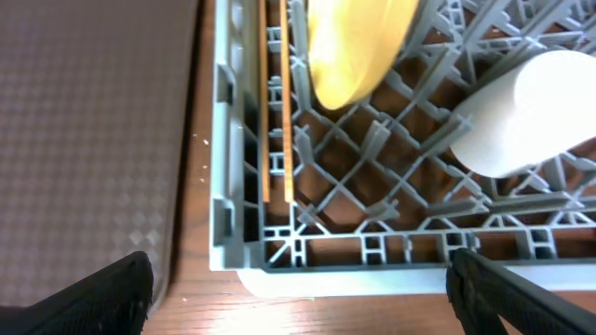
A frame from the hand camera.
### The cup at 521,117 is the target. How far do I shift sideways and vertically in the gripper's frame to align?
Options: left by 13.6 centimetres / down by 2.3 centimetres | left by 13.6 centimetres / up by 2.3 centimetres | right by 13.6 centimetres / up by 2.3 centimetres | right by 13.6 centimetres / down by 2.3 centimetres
right by 13.6 centimetres / up by 2.3 centimetres

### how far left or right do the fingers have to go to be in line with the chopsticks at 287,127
left by 0.9 centimetres

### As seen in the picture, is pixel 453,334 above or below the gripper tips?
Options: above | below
below

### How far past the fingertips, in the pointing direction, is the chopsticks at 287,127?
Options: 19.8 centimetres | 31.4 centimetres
19.8 centimetres

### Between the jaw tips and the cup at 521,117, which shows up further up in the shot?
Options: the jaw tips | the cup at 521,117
the cup at 521,117

